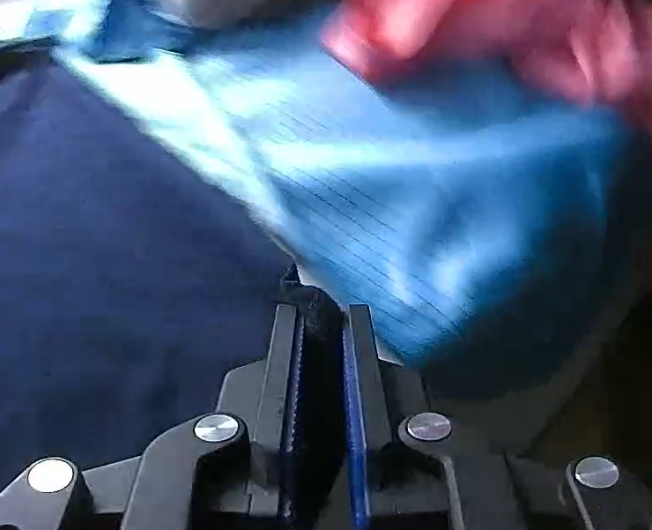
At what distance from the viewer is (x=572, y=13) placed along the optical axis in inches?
7.49

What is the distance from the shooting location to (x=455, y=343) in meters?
0.165

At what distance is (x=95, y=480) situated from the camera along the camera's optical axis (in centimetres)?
7.0

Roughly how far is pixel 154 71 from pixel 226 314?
0.600 feet

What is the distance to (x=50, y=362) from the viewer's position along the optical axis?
18.0 cm

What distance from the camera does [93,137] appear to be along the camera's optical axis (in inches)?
10.62

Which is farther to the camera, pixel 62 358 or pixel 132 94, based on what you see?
pixel 132 94

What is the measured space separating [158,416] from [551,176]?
155mm

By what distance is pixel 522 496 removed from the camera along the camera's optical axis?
0.067 meters

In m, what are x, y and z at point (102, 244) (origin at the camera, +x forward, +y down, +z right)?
(0.217, -0.006, -0.095)

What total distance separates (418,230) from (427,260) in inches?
0.52

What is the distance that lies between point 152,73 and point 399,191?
18.6cm

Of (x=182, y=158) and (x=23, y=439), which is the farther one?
(x=182, y=158)

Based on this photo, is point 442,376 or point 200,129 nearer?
point 442,376

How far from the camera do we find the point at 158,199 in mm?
231

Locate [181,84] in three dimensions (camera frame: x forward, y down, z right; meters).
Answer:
(0.281, -0.099, -0.081)

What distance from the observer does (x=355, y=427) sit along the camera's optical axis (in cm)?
8.1
